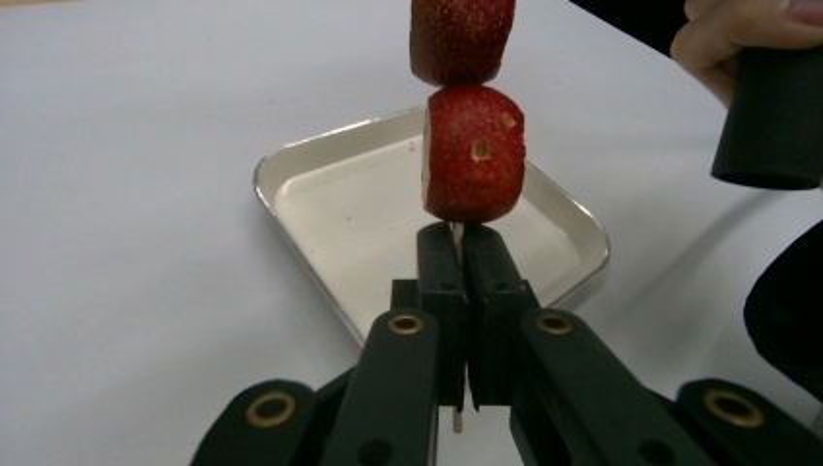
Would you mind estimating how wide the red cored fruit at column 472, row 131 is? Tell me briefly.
Maybe 2.2 cm.
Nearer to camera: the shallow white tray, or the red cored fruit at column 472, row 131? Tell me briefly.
Should be the red cored fruit.
